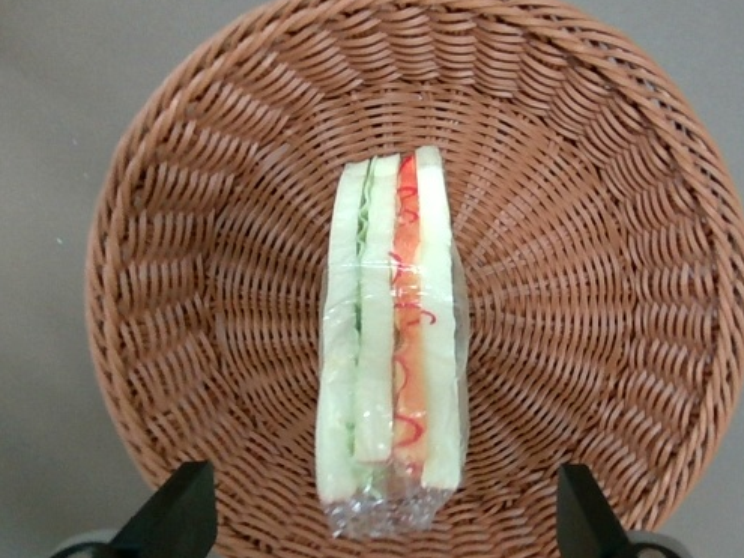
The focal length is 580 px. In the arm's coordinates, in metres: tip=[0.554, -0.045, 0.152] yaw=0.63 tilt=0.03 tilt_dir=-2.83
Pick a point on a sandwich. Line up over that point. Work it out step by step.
Sandwich: at (394, 331)
Going straight down, the gripper lands at: (399, 431)
Offset right in the picture ≈ -0.004 m
Offset up in the picture ≈ 0.027 m
Picture right, in the arm's axes = (cos(yaw), sin(yaw)) = (cos(0.63), sin(0.63)) = (0.808, 0.589)
Picture up, in the arm's axes = (-sin(yaw), cos(yaw)) = (-0.589, 0.808)
Move = offset right · picture right + offset up · picture up = -0.004 · (0.808, 0.589) + 0.027 · (-0.589, 0.808) = (-0.019, 0.019) m
Goal = tip + move = (0.554, -0.045) + (-0.019, 0.019) = (0.535, -0.026) m
Length of the move = √((-0.019)² + 0.019²) = 0.027 m
Already lined up (within 0.02 m)? 0.027 ≥ 0.02, so no
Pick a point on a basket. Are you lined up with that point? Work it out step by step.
Basket: at (609, 292)
Going straight down, the gripper lands at: (399, 431)
Offset right in the picture ≈ 0.097 m
Offset up in the picture ≈ 0.027 m
Picture right, in the arm's axes = (cos(yaw), sin(yaw)) = (cos(0.63), sin(0.63)) = (0.808, 0.589)
Picture up, in the arm's axes = (-sin(yaw), cos(yaw)) = (-0.589, 0.808)
Move = offset right · picture right + offset up · picture up = 0.097 · (0.808, 0.589) + 0.027 · (-0.589, 0.808) = (0.062, 0.079) m
Goal = tip + move = (0.554, -0.045) + (0.062, 0.079) = (0.616, 0.034) m
Length of the move = √(0.062² + 0.079²) = 0.100 m
Lined up (within 0.02 m)? 0.100 ≥ 0.02, so no
